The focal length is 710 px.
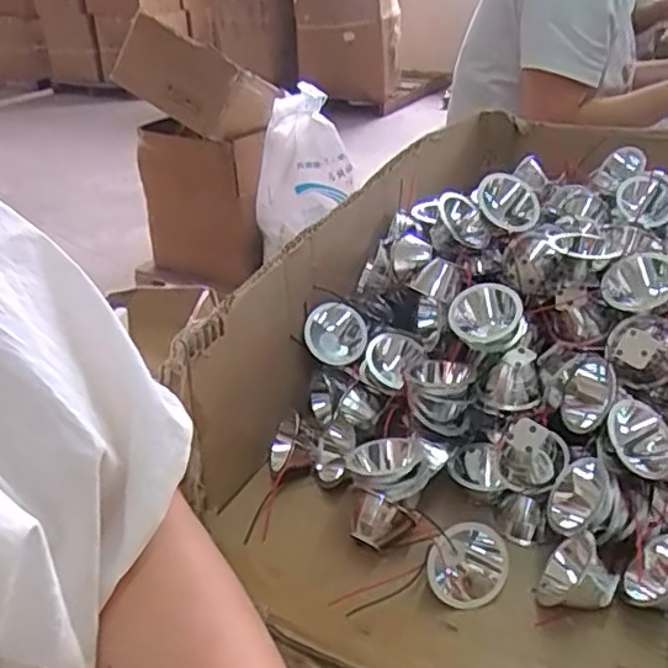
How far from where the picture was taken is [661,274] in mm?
387

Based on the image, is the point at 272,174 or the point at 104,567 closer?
the point at 104,567

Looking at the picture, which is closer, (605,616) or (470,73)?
(605,616)

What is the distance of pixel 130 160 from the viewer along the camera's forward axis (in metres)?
2.187

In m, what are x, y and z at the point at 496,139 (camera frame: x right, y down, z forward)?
(0.144, -0.173, 0.632)

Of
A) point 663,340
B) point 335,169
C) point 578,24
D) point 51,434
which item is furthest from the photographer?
point 335,169

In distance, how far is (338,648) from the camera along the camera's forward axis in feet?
1.134

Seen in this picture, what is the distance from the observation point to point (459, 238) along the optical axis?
1.447ft

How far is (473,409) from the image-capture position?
1.449 feet

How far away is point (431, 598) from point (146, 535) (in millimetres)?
169

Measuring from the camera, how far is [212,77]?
1239 millimetres

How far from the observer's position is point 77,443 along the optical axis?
235 millimetres

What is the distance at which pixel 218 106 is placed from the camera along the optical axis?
4.096 feet

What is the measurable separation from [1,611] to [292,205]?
1.346 meters

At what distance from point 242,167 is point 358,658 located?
1201 millimetres

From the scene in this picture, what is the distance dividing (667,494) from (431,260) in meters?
0.188

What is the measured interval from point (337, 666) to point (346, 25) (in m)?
1.755

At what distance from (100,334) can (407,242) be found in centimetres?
24.4

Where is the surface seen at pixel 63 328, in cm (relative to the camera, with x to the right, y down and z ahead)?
(-10.2, -0.2, 26.9)

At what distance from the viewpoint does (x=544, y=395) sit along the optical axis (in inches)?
16.29

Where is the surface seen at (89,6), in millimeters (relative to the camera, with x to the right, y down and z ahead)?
(-677, -906, 1966)

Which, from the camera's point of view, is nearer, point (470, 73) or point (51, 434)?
point (51, 434)

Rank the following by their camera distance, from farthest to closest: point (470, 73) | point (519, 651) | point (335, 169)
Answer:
point (335, 169), point (470, 73), point (519, 651)
